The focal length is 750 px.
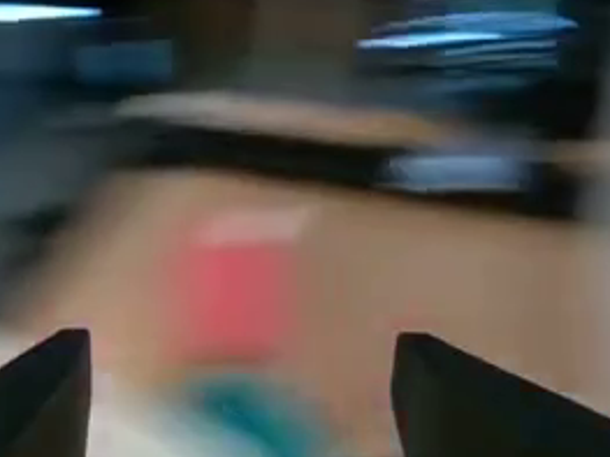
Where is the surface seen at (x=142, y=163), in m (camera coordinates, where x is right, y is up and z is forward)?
(-0.171, 0.068, 0.775)

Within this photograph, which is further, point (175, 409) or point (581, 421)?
point (175, 409)

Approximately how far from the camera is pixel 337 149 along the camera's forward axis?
0.797 m

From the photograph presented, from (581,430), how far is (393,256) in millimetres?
586

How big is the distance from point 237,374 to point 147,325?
87 mm

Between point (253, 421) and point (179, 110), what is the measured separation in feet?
1.526

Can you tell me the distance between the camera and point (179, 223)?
68.4 cm

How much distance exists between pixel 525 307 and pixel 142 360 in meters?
0.297

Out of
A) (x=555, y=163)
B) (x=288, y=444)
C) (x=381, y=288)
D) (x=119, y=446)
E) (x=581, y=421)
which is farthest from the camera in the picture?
(x=555, y=163)

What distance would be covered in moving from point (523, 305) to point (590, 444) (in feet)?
1.853

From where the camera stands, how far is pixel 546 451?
7.4cm

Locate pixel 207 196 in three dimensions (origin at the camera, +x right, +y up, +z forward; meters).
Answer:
(-0.096, 0.031, 0.728)

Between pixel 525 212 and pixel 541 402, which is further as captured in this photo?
pixel 525 212

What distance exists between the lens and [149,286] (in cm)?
60.6

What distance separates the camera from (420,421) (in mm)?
98

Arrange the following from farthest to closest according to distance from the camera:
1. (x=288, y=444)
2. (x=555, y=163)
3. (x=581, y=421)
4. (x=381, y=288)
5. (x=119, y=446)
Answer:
1. (x=555, y=163)
2. (x=381, y=288)
3. (x=288, y=444)
4. (x=119, y=446)
5. (x=581, y=421)

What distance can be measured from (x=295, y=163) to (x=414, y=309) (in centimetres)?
22.9

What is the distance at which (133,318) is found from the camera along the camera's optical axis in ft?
1.875

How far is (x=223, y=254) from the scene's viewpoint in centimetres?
63.4

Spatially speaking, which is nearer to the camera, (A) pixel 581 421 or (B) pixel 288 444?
(A) pixel 581 421

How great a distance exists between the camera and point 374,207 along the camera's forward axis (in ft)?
2.377

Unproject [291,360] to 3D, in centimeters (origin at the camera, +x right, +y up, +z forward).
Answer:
(-1.2, -9.6, 54.9)

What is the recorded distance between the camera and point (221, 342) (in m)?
0.557
